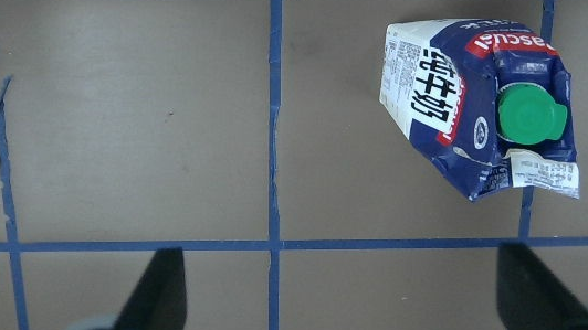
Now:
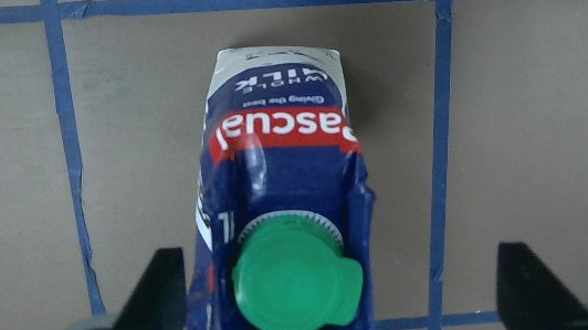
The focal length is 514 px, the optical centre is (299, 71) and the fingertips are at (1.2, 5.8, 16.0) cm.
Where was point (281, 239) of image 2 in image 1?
[524, 92]
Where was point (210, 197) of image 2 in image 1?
[481, 71]
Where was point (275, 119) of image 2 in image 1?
[509, 37]
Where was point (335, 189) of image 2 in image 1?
[547, 73]
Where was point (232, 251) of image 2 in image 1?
[498, 98]
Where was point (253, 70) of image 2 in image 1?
[465, 21]
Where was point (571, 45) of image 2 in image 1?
out of view
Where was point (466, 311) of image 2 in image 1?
[547, 236]
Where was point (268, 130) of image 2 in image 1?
[507, 42]
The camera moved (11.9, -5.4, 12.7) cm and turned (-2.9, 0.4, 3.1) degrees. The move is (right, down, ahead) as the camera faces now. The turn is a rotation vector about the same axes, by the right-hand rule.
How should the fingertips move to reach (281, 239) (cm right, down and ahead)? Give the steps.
In image 1: (524, 92)
Lens distortion: small
Corrected for the turn = (524, 92) rotated by (2.9, -0.4, -3.1) degrees = (520, 54)
Shift in x = 520 - 281 = 239 px
Pixels from centre = 520 - 299 = 221 px
Depth = (focal length · move right - pixels from centre · move ahead) / shift = (514 · 11.9 - 221 · 12.7) / 239 = (6116.6 - 2806.7) / 239 = 3309.9 / 239 = 13.8 cm
Right of the camera = (x - centre x) · depth / focal length = (281 - 299) · 13.8 / 514 = -0.5 cm
Down from the camera = (y - centre y) · depth / focal length = (239 - 71) · 13.8 / 514 = 4.5 cm
From the fingertips = (right, down, depth) - fingertips = (-0.5, 4.5, 13.8) - (1.2, 5.8, 16.0) = (-1.7, -1.3, -2.2) cm
Between the fingers? maybe
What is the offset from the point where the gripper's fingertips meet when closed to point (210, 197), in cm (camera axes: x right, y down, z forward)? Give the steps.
In image 1: (481, 71)
Lens distortion: small
Corrected for the turn = (481, 71) rotated by (2.9, -0.4, -3.1) degrees = (476, 35)
Shift in x = 476 - 210 = 266 px
Pixels from centre = 476 - 299 = 177 px
Depth = (focal length · move right - pixels from centre · move ahead) / shift = (514 · 11.9 - 177 · 12.7) / 266 = (6116.6 - 2247.9) / 266 = 3868.7 / 266 = 14.5 cm
Right of the camera = (x - centre x) · depth / focal length = (210 - 299) · 14.5 / 514 = -2.5 cm
Down from the camera = (y - centre y) · depth / focal length = (197 - 71) · 14.5 / 514 = 3.6 cm
From the fingertips = (right, down, depth) - fingertips = (-2.5, 3.6, 14.5) - (1.2, 5.8, 16.0) = (-3.7, -2.2, -1.5) cm
Between the fingers? no
